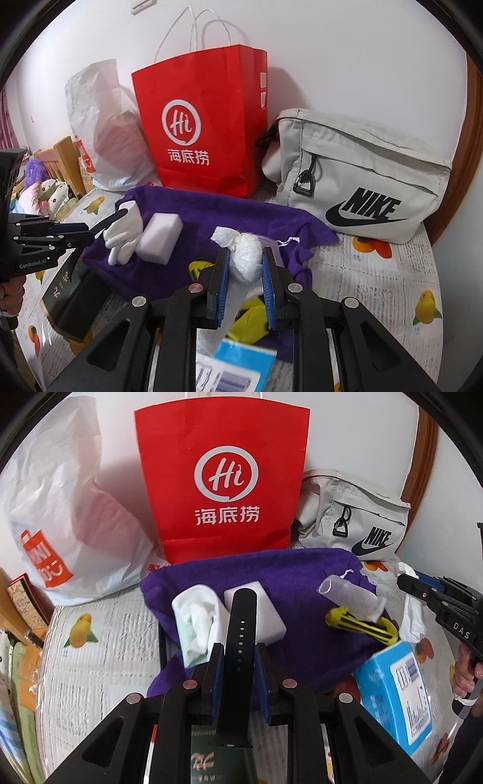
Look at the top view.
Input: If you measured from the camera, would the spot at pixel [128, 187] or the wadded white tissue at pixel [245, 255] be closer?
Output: wadded white tissue at pixel [245, 255]
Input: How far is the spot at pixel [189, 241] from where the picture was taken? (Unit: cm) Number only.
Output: 28.7
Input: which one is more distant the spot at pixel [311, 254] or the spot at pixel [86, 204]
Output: spot at pixel [86, 204]
